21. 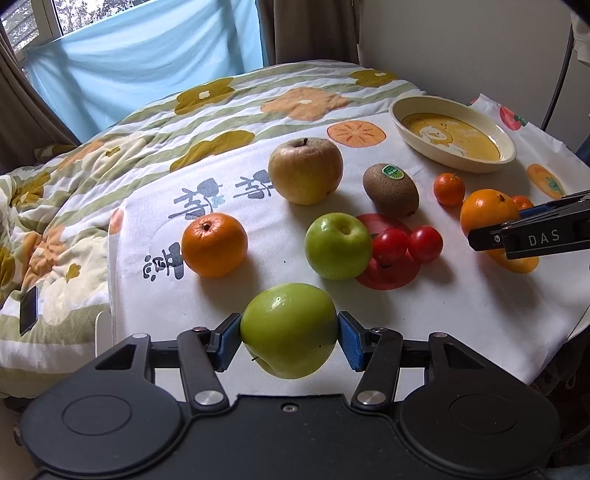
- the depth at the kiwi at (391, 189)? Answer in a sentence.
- From the lens, the kiwi at (391, 189) is about 23.7 centimeters away.
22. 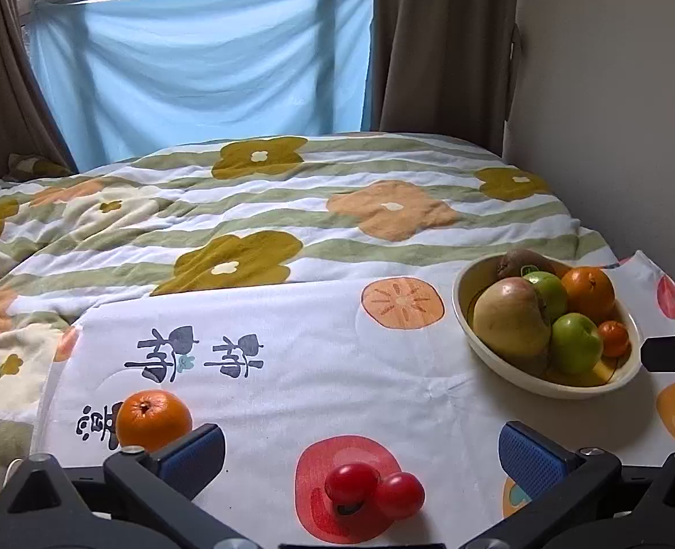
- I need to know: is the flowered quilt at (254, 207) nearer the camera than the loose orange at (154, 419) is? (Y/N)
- N
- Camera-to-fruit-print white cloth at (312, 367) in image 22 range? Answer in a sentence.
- The scene depth at the fruit-print white cloth at (312, 367) in image 22 is 35.5 centimeters.
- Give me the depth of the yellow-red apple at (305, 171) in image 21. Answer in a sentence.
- The depth of the yellow-red apple at (305, 171) in image 21 is 23.9 centimeters.
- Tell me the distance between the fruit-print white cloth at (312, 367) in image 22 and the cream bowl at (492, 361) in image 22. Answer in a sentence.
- The real-world distance between the fruit-print white cloth at (312, 367) in image 22 and the cream bowl at (492, 361) in image 22 is approximately 15.0 centimeters.
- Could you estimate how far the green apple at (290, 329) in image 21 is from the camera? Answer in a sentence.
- Looking through the camera, the green apple at (290, 329) in image 21 is about 12.3 centimeters away.
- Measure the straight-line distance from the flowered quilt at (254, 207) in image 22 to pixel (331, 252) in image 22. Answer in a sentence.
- Measured point to point, the flowered quilt at (254, 207) in image 22 and pixel (331, 252) in image 22 are 27.2 centimeters apart.
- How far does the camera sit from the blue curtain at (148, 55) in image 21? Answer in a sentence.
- In camera coordinates, the blue curtain at (148, 55) in image 21 has a depth of 102.0 centimeters.
